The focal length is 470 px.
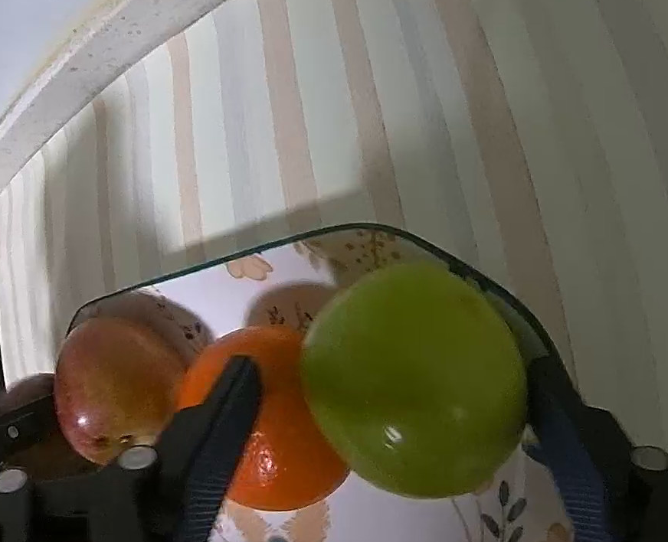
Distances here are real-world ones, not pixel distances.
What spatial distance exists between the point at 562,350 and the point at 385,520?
0.303 ft

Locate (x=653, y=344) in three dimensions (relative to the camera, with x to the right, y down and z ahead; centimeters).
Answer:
(10.1, 2.5, 12.6)

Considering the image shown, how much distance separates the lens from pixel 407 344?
0.09 meters

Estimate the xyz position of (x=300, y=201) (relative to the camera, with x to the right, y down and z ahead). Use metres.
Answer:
(-0.014, -0.028, 0.192)

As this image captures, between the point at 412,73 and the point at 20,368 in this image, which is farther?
the point at 20,368

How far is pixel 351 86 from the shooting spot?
18.0 cm

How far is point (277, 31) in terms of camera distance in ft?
0.66

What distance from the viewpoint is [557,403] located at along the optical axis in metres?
0.08

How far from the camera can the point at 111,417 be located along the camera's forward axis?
16.5 cm

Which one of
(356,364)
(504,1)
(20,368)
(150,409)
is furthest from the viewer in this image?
(20,368)

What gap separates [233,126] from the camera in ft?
0.69

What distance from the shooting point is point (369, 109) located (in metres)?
0.18

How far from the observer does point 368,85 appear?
0.579ft

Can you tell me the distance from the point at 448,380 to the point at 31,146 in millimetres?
365

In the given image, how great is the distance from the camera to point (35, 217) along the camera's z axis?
1.054ft

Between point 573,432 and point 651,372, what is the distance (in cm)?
7.7

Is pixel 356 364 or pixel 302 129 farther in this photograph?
pixel 302 129

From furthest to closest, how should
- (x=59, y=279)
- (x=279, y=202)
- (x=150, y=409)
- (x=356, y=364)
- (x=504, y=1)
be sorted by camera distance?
(x=59, y=279)
(x=279, y=202)
(x=150, y=409)
(x=504, y=1)
(x=356, y=364)

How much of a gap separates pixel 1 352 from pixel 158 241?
28.4 cm

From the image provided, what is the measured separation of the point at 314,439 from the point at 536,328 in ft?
0.23

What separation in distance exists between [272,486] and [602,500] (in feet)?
0.33

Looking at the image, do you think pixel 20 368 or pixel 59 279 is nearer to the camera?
pixel 59 279

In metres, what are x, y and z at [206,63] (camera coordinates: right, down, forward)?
(-0.069, -0.106, 0.223)
